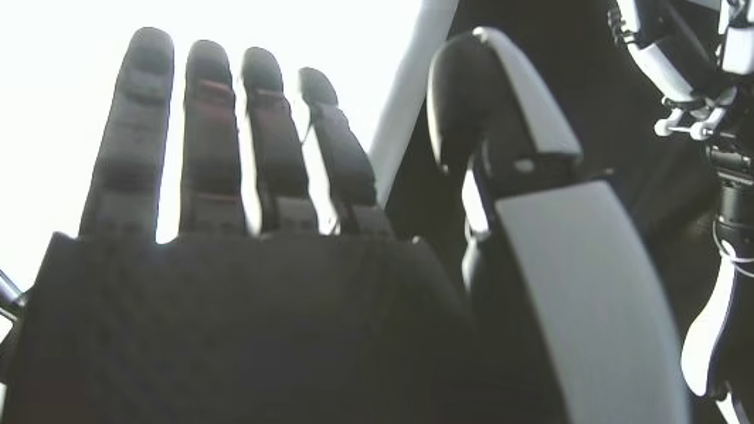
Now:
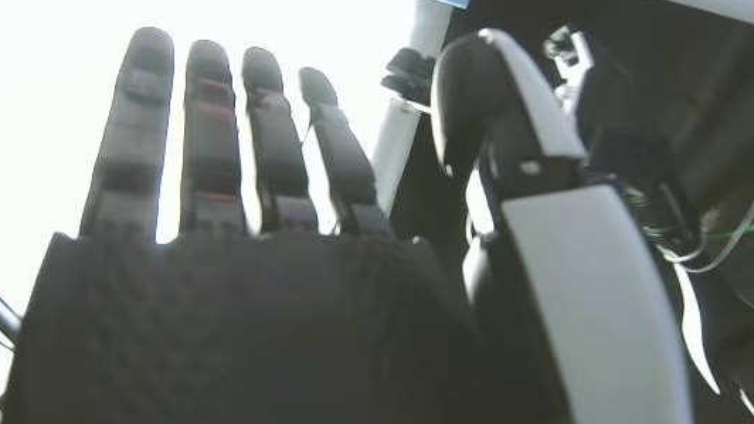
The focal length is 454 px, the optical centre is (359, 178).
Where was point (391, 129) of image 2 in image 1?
[391, 117]
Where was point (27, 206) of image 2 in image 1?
[23, 169]
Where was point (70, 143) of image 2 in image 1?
[69, 107]
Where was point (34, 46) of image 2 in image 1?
[37, 3]
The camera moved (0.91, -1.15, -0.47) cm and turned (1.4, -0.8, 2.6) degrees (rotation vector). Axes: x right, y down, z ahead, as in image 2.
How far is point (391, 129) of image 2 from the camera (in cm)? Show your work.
In image 1: (391, 117)
Lens distortion: small
Corrected for the turn = (391, 117) rotated by (-1.4, 0.8, -2.6) degrees = (395, 127)
Shift in x = 395 − 391 = 4 px, too small to triangulate
Depth by eye ≈ 87.0 cm
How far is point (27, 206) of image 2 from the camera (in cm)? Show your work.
In image 1: (23, 169)
Lens distortion: too large to triangulate
Depth by eye ≈ 44.4 cm
